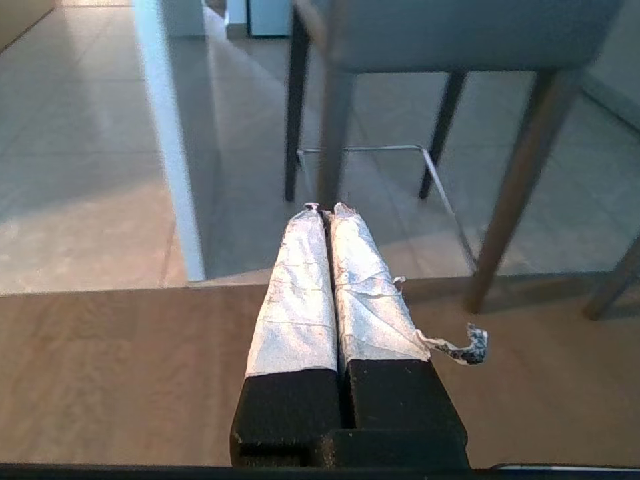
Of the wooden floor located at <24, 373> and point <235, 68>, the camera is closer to the wooden floor located at <24, 373>.
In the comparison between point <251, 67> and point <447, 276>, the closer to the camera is point <447, 276>.
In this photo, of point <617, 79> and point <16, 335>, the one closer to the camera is point <16, 335>.
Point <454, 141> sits 1.58 meters from the camera.
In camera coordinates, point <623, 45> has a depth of 1.68 meters.
